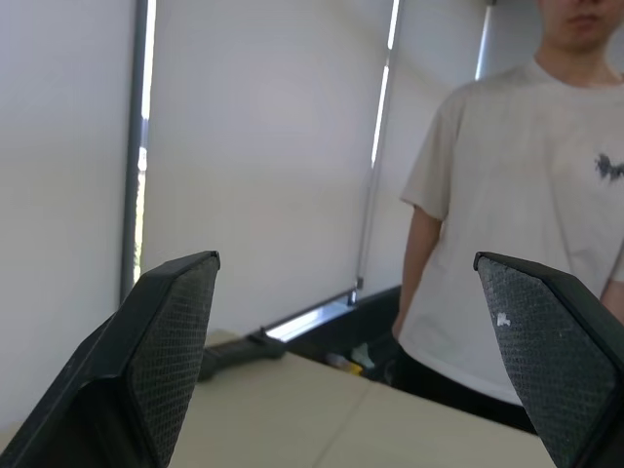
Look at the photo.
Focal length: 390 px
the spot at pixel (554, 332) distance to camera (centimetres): 7.3
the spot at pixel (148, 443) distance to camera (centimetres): 6.6
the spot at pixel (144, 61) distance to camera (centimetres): 89.7
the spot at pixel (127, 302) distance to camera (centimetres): 7.1
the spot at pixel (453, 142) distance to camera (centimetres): 84.0
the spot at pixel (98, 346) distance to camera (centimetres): 6.2
